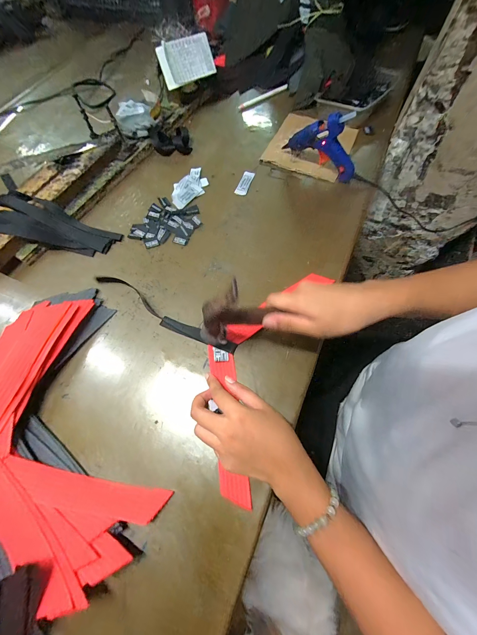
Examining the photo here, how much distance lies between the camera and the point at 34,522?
0.820ft

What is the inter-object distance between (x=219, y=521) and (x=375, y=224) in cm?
64.5

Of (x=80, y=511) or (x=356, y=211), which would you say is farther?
(x=356, y=211)

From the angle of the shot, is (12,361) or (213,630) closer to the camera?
(213,630)

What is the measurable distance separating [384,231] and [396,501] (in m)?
0.567

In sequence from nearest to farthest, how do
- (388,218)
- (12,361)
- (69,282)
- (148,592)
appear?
1. (148,592)
2. (12,361)
3. (69,282)
4. (388,218)

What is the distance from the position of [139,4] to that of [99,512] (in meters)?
1.206

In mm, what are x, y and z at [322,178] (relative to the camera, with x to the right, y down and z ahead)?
(161, -266, 486)

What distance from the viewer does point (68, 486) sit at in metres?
0.275

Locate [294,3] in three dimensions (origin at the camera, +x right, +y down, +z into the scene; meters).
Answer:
(0.122, -0.680, 0.551)

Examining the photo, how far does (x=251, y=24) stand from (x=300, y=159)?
50.8cm

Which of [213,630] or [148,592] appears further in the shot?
[148,592]

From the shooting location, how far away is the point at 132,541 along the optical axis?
0.875 feet

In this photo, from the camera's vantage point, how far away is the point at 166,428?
1.021 feet

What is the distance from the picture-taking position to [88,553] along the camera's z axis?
0.241 meters

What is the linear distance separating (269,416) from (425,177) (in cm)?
51.1

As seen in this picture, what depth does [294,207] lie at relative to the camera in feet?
1.505

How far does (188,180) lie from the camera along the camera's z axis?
0.478 metres

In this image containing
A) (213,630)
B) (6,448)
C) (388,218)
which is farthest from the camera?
(388,218)

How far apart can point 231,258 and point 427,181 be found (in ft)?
1.297

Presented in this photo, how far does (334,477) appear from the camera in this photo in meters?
0.382

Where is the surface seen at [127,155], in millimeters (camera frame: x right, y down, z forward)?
(-218, -319, 501)

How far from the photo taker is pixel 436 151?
42.5 centimetres
